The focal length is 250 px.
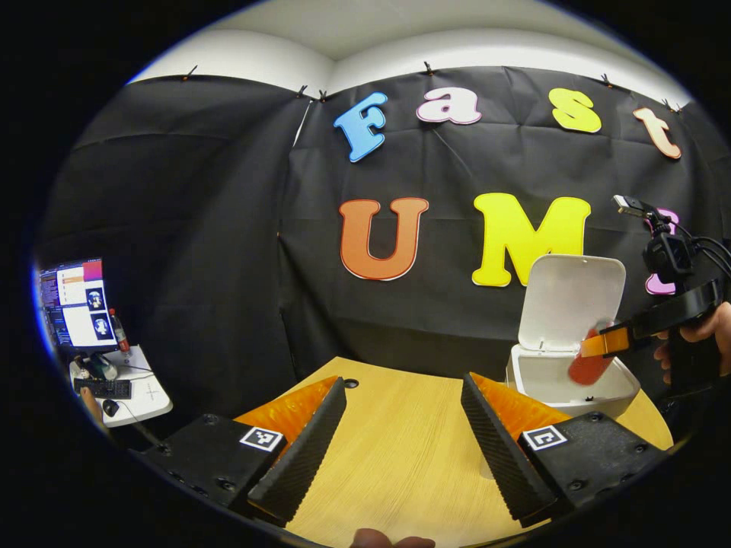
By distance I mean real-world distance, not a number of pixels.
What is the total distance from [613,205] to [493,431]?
92.2cm

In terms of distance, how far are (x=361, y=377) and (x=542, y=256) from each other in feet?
2.42

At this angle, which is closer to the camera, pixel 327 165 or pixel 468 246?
pixel 468 246

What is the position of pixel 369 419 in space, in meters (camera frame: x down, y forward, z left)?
(0.462, 0.575, 0.009)

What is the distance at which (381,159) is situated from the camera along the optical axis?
0.82m

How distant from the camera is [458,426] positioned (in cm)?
50.9

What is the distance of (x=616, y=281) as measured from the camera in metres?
0.27

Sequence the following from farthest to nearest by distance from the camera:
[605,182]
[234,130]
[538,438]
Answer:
[234,130], [605,182], [538,438]

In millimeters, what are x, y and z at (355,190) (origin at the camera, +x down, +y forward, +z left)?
(-355, 873, 48)

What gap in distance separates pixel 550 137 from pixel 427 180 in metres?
0.51

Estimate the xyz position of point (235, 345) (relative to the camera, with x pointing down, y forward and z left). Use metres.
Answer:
(0.293, 0.787, 0.498)

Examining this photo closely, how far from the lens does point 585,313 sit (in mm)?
315

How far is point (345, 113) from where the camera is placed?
2.846ft

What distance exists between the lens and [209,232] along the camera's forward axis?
0.70 meters

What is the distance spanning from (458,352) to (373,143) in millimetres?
945

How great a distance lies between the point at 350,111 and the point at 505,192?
0.77 m

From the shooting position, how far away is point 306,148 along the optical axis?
902mm

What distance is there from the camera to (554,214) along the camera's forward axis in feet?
1.92

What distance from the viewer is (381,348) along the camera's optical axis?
2.889ft

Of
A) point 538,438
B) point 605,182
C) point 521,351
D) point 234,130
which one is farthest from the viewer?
point 234,130

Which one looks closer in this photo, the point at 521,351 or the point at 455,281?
the point at 521,351

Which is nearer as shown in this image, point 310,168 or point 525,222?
point 525,222

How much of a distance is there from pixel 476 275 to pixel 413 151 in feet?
1.81
